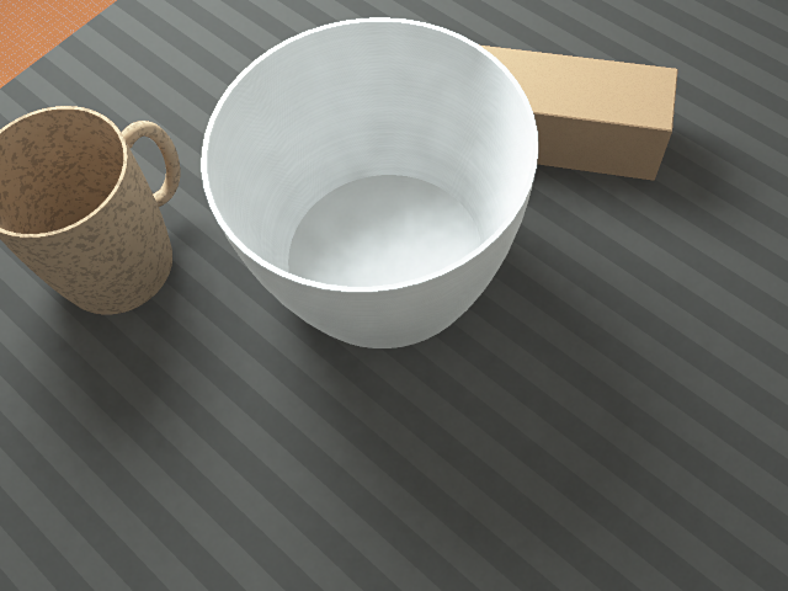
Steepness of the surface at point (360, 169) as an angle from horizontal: 72°
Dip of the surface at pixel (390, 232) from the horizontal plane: 0°
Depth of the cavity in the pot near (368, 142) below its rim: 128 mm
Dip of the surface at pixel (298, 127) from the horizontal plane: 79°
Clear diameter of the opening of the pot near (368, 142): 186 mm
